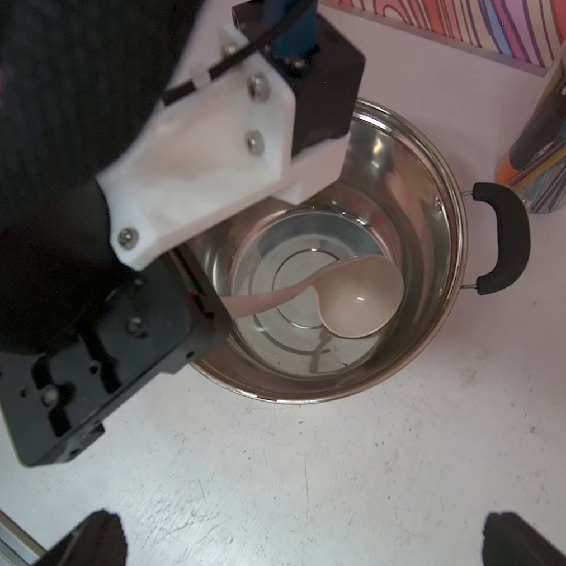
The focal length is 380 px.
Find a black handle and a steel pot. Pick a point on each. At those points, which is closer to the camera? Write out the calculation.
Black handle: pixel (513, 220), depth ≈ 28.4 cm
Steel pot: pixel (390, 211), depth ≈ 38.5 cm
Compare the depths: 28.4 < 38.5
Closer to the camera: black handle
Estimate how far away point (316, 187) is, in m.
0.143
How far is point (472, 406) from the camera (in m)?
0.369
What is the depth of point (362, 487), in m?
0.359
